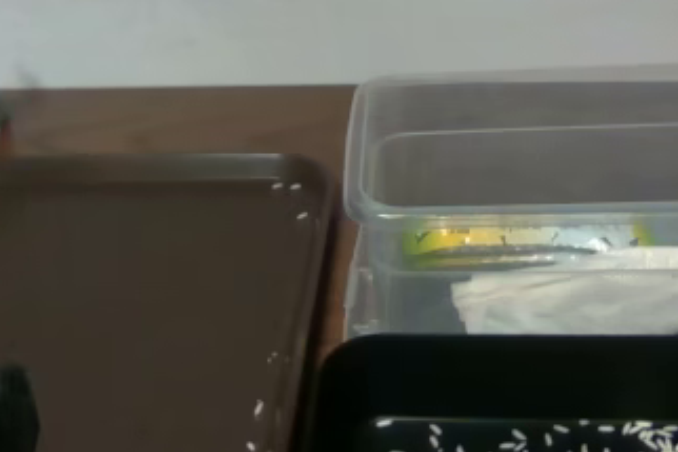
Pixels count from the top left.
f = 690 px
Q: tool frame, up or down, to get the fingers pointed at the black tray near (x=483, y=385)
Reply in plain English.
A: In the tool frame, the vertical direction toward the black tray near (x=483, y=385) is down.
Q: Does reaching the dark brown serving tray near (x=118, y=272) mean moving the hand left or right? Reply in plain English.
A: Left.
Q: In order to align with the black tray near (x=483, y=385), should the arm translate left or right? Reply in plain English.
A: Right.
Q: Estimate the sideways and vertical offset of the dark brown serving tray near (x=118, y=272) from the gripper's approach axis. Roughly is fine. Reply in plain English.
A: It's 14 cm left and 14 cm down in the gripper's frame.
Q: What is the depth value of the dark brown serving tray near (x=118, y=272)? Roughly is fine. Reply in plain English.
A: Depth: 40 cm.
